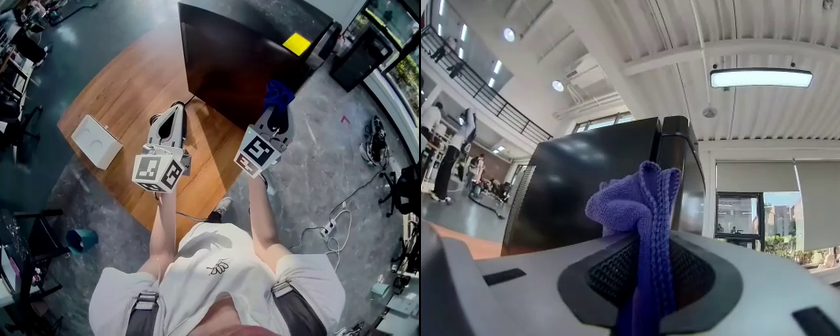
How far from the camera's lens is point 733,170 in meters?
2.401

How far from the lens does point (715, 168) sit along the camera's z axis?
2510 mm

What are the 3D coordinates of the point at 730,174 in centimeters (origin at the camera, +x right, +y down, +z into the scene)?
(202.8, 15.0, 240.5)

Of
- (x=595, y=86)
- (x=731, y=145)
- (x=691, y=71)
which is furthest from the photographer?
(x=595, y=86)

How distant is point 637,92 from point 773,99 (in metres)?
2.100

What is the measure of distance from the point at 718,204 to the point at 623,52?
3.020 m

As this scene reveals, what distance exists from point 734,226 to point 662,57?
9.739ft

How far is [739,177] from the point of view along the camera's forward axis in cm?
228.8

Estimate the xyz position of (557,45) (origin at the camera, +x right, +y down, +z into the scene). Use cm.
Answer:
(-308.4, -471.9, 419.2)

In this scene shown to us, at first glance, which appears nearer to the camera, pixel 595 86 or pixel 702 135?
pixel 702 135

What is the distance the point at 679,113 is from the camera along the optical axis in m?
2.223

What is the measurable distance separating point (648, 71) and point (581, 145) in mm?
1951

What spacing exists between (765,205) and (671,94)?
2.725 meters

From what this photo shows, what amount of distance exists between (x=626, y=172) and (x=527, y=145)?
734.9cm

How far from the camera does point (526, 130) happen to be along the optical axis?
218.75 inches

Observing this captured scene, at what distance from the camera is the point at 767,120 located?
161.1 centimetres

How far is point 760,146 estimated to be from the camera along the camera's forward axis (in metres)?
2.011

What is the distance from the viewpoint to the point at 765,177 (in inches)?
78.65

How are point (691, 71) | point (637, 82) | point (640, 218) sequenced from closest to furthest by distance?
point (640, 218), point (691, 71), point (637, 82)

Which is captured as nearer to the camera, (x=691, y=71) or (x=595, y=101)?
(x=691, y=71)

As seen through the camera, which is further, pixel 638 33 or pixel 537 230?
pixel 638 33

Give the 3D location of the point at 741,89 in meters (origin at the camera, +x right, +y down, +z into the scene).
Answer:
(1.504, -1.111, 1.388)

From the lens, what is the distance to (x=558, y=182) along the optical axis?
216 mm
